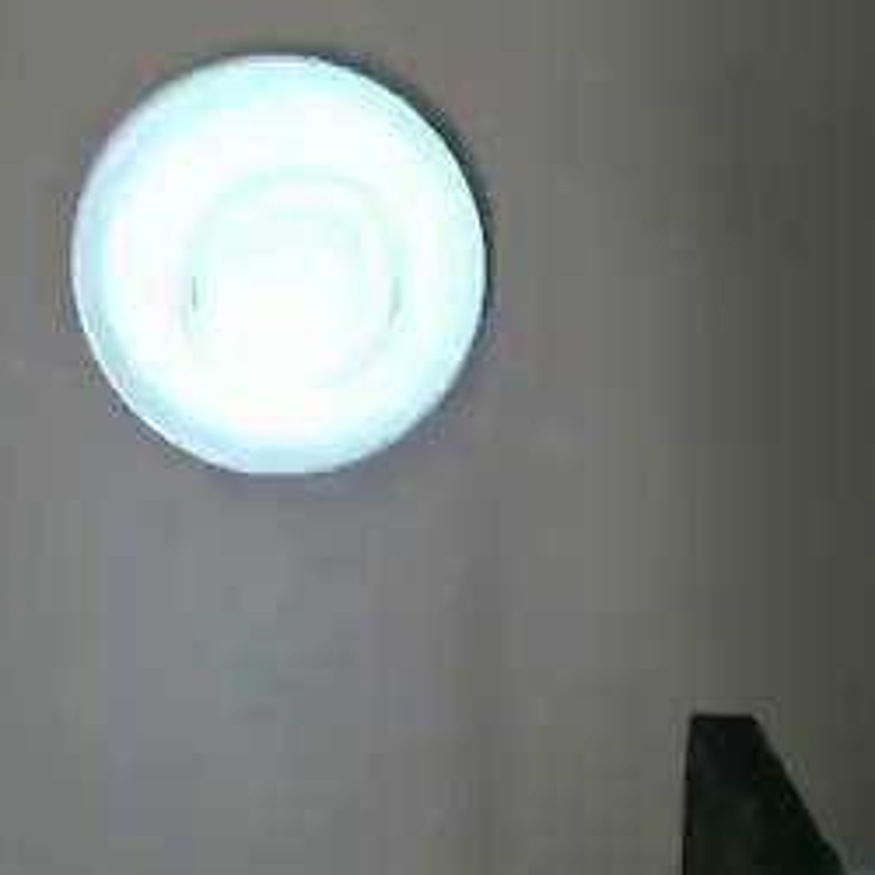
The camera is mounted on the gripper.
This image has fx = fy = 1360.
Operator: Give me the depth of the white disc at (278,232).
Robot: 62.1cm
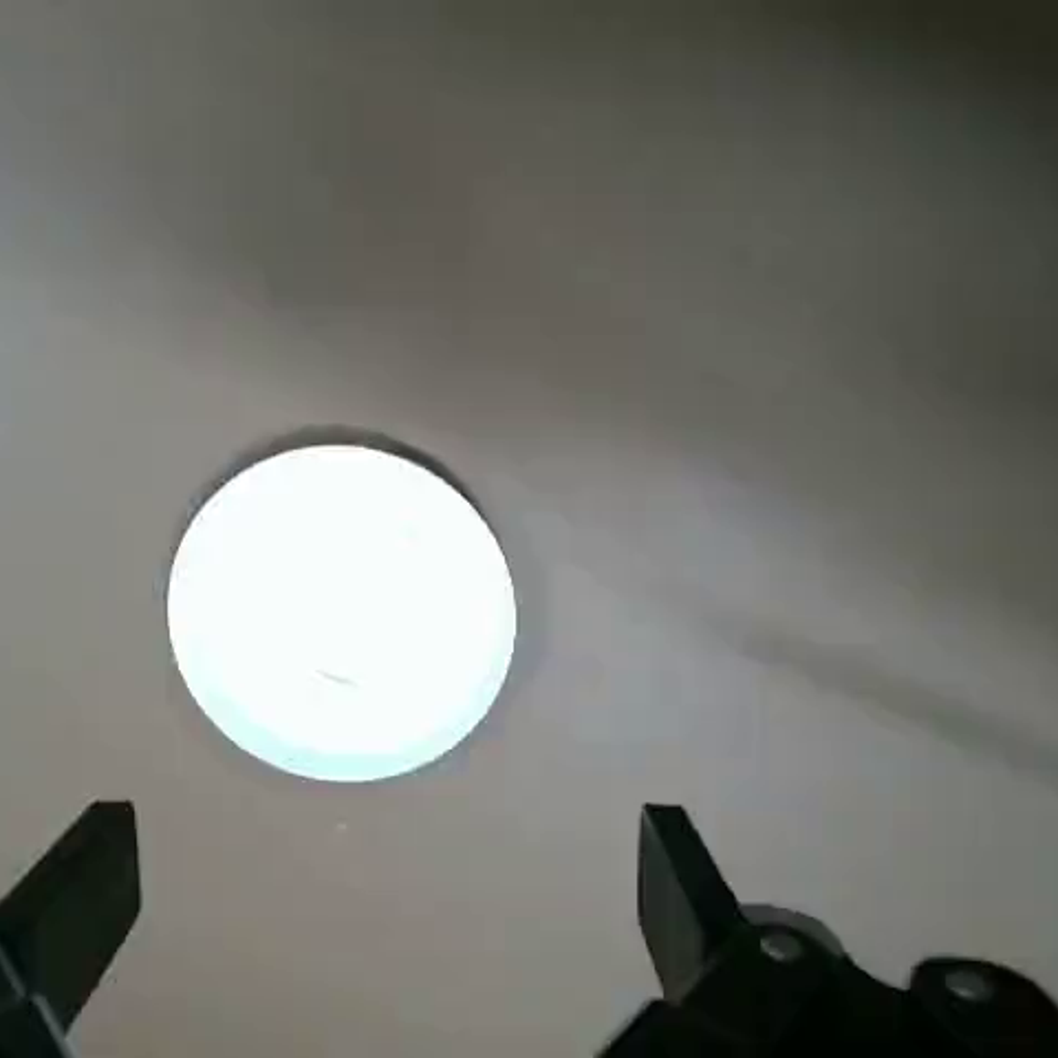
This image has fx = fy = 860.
Operator: Give me the depth of the white disc.
Robot: 46.5cm
